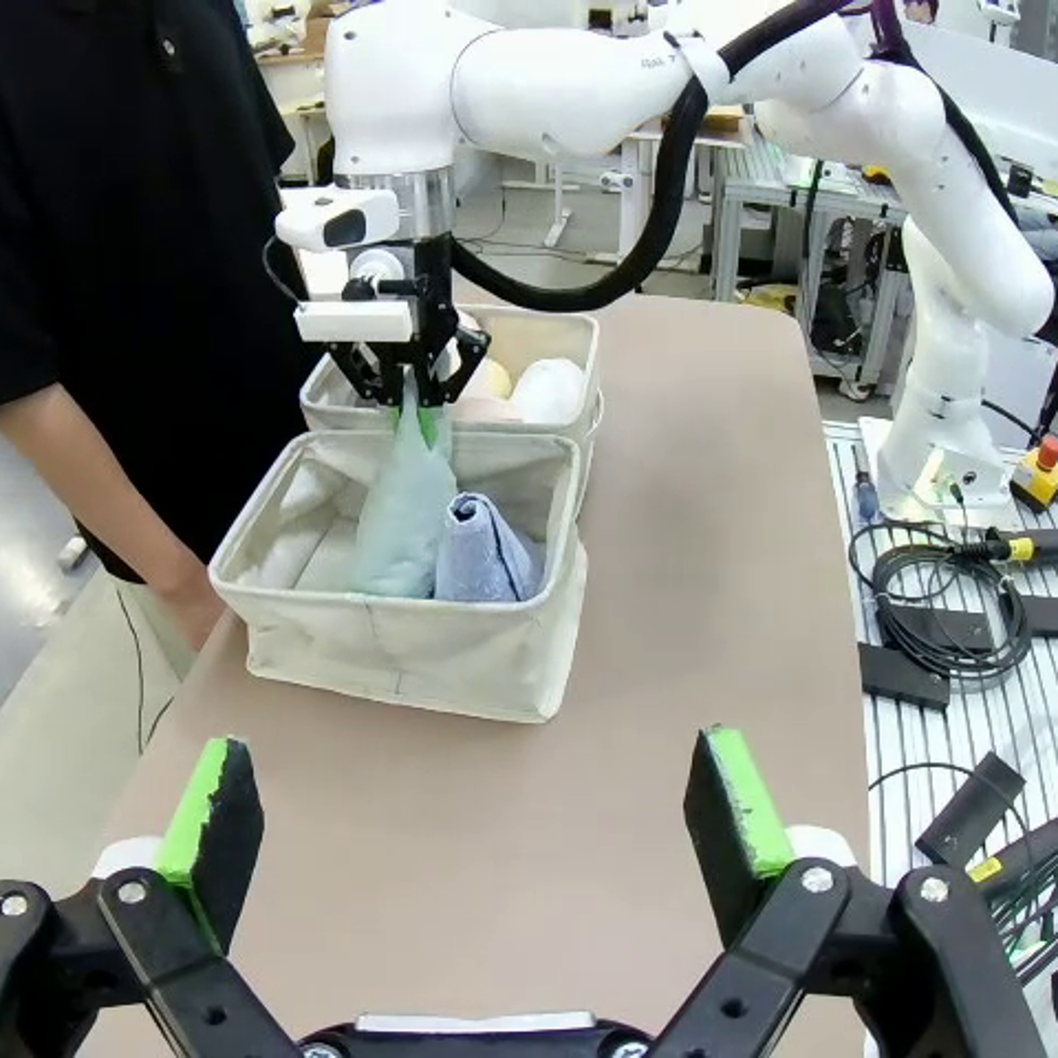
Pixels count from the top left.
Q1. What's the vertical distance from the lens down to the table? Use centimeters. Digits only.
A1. 54.8

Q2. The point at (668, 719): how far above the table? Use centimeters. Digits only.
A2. 0.0

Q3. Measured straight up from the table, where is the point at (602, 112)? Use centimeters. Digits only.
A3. 42.9

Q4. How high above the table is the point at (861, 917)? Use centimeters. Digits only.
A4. 44.6

